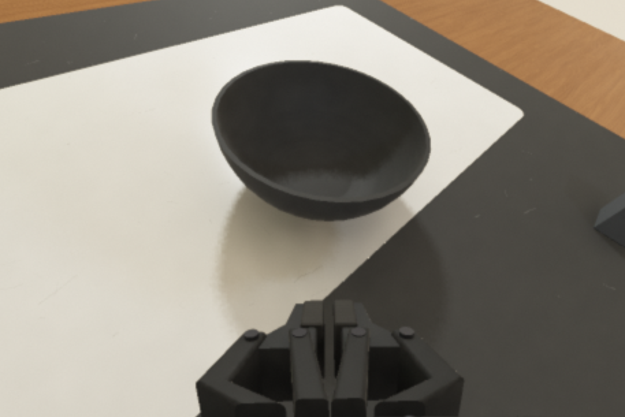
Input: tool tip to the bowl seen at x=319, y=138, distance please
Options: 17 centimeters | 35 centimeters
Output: 17 centimeters
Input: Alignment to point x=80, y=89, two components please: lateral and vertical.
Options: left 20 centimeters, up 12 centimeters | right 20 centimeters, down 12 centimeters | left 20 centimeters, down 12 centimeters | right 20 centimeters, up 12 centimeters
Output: left 20 centimeters, up 12 centimeters
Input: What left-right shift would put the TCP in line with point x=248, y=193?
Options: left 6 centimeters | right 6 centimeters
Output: left 6 centimeters
